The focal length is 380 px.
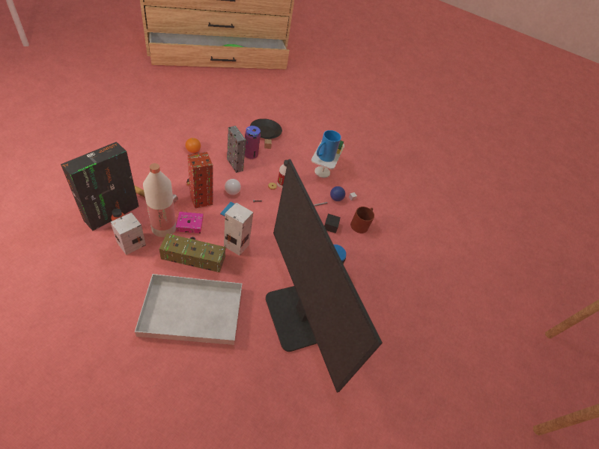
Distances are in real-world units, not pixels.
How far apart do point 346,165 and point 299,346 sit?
948 millimetres

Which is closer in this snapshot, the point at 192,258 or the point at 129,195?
the point at 192,258

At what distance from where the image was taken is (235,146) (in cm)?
158.2

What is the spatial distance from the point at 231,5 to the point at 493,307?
194.1 centimetres

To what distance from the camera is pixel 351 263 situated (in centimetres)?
147.8

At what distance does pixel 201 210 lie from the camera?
4.952 ft

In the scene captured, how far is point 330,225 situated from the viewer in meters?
1.53

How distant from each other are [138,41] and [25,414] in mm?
2001

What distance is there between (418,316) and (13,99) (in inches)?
78.10

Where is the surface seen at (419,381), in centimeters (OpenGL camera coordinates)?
(38.8, -50.7, -122.8)

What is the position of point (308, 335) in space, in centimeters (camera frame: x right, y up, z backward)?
(3.1, -36.5, -124.8)

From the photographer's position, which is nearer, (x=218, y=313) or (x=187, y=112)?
(x=218, y=313)

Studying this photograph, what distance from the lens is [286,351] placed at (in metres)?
1.21

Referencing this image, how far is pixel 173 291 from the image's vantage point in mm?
1269

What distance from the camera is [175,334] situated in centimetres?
118.1

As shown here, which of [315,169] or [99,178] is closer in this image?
[99,178]

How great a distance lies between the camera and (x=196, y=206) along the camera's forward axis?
150.6 centimetres
